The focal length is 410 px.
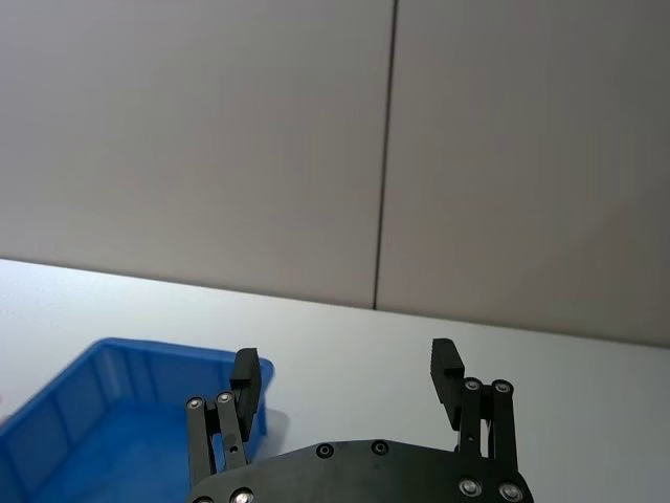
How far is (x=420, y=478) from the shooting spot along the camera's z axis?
105 mm

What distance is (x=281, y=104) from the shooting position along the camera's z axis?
507mm

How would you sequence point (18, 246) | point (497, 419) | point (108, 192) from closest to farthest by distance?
point (497, 419) < point (108, 192) < point (18, 246)

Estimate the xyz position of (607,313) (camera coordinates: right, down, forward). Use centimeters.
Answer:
(35.3, 7.9, 52.3)

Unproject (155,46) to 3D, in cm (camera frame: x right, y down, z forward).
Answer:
(-22.1, -25.6, 51.1)

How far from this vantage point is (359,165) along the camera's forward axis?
1.695ft

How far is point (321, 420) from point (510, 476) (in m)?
0.327

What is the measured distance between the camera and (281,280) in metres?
0.616

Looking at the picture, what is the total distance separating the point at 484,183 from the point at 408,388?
254 millimetres

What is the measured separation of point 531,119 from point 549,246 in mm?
156

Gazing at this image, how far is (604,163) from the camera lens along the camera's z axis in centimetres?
45.2

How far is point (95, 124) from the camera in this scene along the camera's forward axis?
57.3cm

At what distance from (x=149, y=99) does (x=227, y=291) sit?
0.288 meters

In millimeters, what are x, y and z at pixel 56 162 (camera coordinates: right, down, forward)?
(-415, -134, 614)

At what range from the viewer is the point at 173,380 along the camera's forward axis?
39.7 cm

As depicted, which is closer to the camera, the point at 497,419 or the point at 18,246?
the point at 497,419

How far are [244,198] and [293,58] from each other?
0.194 m

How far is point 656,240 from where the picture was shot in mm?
473

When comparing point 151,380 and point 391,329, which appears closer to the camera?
point 151,380

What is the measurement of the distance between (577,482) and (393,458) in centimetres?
34.2

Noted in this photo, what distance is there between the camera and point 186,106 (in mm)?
534

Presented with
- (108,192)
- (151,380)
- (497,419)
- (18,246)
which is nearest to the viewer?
(497,419)
